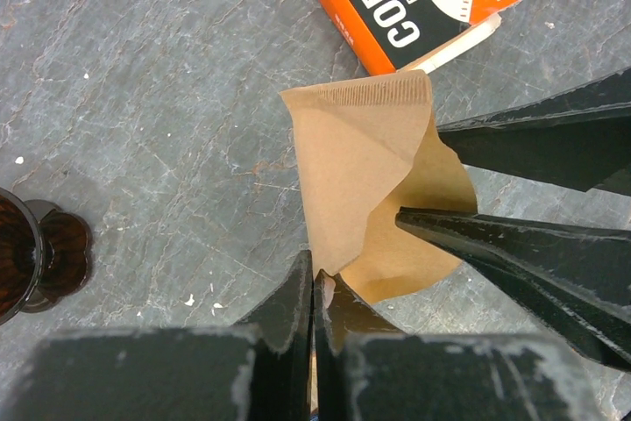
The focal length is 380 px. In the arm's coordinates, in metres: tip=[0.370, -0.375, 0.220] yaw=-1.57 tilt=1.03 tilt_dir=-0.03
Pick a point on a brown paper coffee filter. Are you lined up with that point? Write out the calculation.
Brown paper coffee filter: pixel (379, 166)
Going straight down, the gripper lands at: (306, 263)
Offset right in the image ≈ 0.019 m
Offset up in the image ≈ 0.028 m
Image right, in the arm's axes = (cos(yaw), sin(yaw)) = (cos(-1.57), sin(-1.57)) = (0.001, -1.000)
Image up, in the arm's axes = (-sin(yaw), cos(yaw)) = (1.000, 0.001)
Move = offset right · image right + offset up · image up = 0.019 · (0.001, -1.000) + 0.028 · (1.000, 0.001) = (0.028, -0.019) m
New position = tip + move = (0.370, -0.375) + (0.028, -0.019) = (0.398, -0.394) m
Length of the move = √(0.028² + (-0.019)²) = 0.034 m
Lined up (within 0.02 m)? 0.034 ≥ 0.02, so no
